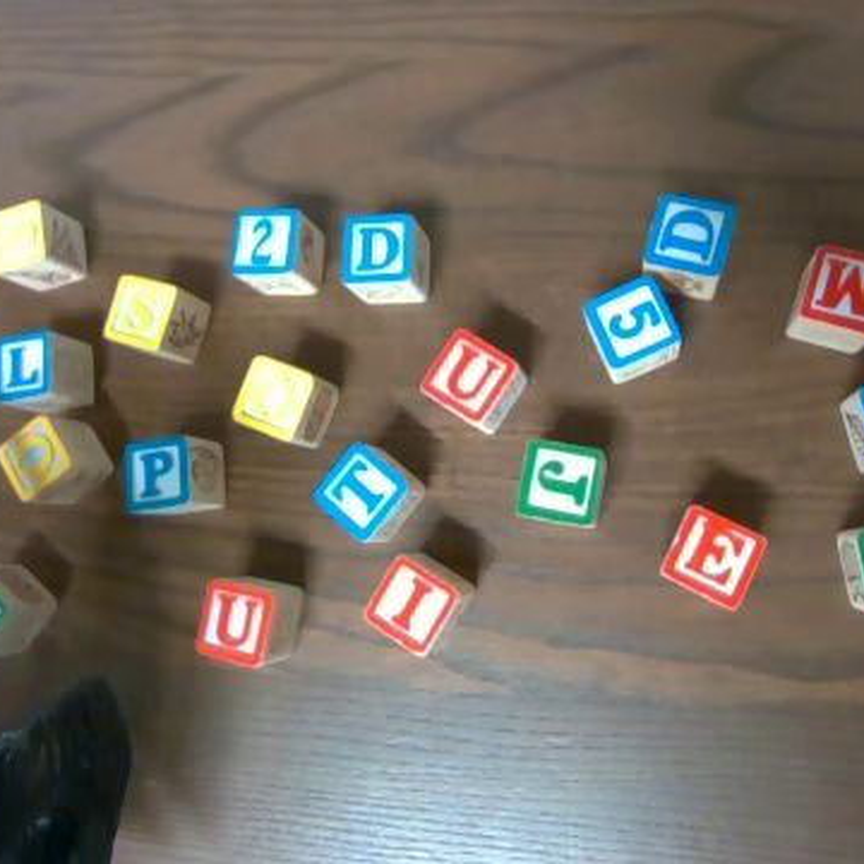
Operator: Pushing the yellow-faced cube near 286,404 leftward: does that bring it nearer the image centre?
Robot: No
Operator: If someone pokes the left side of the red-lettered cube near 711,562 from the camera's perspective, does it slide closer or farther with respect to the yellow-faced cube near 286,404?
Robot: Farther
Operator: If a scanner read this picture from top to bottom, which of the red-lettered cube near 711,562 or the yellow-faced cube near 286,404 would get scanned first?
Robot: The yellow-faced cube
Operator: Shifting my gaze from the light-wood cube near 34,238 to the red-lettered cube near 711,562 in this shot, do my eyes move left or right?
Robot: Right
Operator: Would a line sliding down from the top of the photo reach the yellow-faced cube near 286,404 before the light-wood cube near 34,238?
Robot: No
